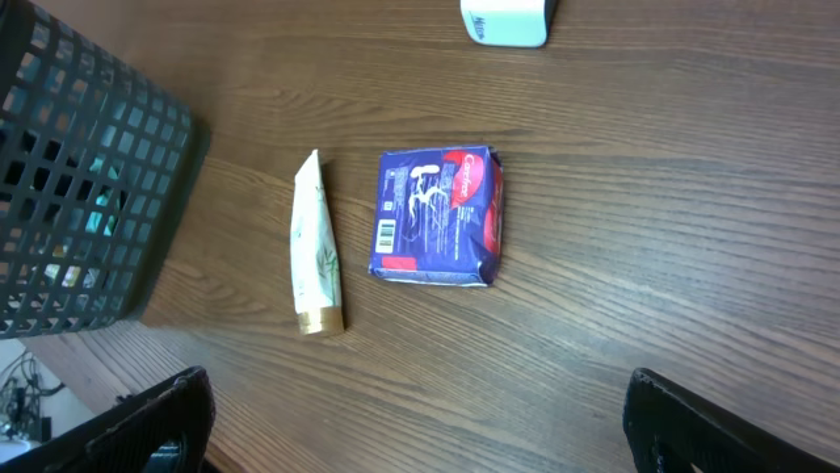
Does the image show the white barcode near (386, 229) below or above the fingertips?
In the image, the white barcode near (386, 229) is above the fingertips.
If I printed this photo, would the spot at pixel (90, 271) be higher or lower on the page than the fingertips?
In the photo, the spot at pixel (90, 271) appears higher than the fingertips.
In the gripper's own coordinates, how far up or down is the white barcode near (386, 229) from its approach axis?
The gripper should go 9.9 cm down.
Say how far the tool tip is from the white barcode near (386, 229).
I estimate 33.1 cm.
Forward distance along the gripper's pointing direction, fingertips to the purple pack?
The purple pack: 28.1 cm.
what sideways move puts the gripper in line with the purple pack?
For the purple pack: 1.7 cm to the right.
